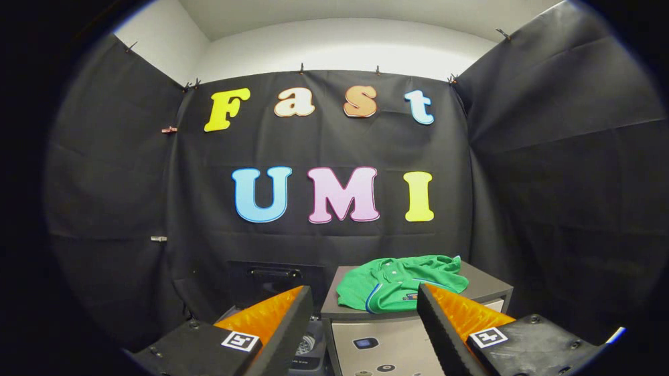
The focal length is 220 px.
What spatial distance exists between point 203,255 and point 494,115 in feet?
5.597

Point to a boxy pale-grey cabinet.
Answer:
[386,361]

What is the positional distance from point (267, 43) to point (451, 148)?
1578 mm

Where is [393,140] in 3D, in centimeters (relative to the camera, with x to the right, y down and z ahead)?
(30.9, -29.4, 112.1)

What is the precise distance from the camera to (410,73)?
3.961 ft

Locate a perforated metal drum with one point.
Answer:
(305, 344)

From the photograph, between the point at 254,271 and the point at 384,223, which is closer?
the point at 254,271

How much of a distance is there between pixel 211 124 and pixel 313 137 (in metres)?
0.653

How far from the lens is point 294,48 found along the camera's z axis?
1.240 metres

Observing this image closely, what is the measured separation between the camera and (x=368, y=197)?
3.525 ft

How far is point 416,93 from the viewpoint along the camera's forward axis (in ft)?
3.833

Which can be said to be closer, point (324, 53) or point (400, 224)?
point (400, 224)

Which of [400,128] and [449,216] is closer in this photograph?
[449,216]

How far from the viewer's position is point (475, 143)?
0.992 m

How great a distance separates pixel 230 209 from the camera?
1.038 metres

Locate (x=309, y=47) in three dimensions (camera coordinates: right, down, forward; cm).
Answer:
(-22.3, -113.4, 124.0)

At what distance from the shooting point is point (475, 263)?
0.903 meters

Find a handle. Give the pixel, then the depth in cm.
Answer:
[274, 273], 63.5 cm

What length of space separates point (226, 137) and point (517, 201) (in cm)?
149.7

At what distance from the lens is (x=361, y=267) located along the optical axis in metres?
0.516
